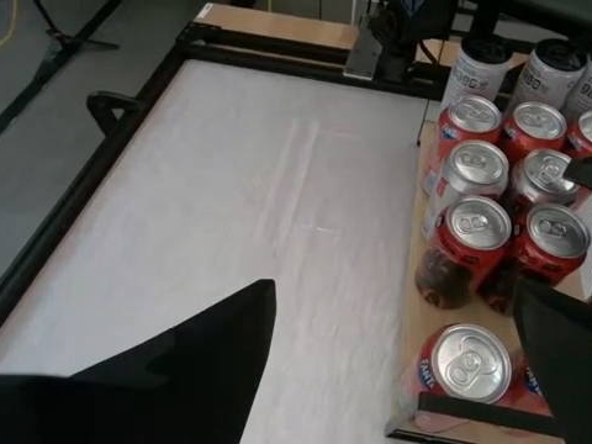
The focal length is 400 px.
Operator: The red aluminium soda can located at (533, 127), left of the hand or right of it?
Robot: The answer is right.
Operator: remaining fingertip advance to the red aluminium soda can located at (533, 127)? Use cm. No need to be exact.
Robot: Something like 32 cm.
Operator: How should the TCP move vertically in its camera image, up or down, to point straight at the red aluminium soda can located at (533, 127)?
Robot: Up in the wrist-cam view.
